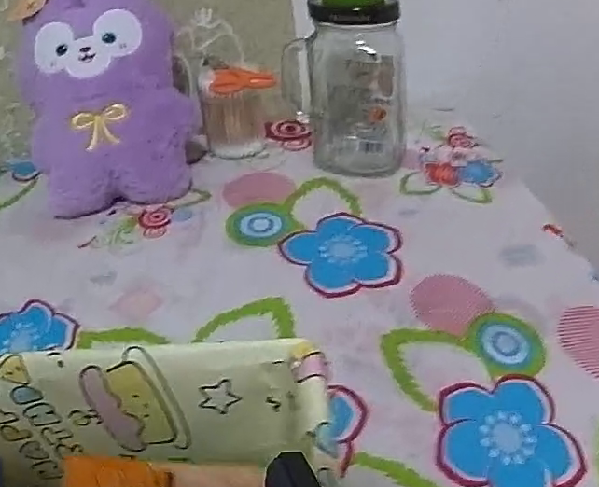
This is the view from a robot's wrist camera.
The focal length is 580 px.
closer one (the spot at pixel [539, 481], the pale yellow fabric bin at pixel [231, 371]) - the pale yellow fabric bin at pixel [231, 371]
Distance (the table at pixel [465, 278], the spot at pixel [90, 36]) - 342 mm
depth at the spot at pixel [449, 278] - 373 mm
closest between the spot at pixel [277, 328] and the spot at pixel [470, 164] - the spot at pixel [277, 328]
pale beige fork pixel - no pale beige fork in view
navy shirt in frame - no
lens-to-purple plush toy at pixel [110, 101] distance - 430 mm
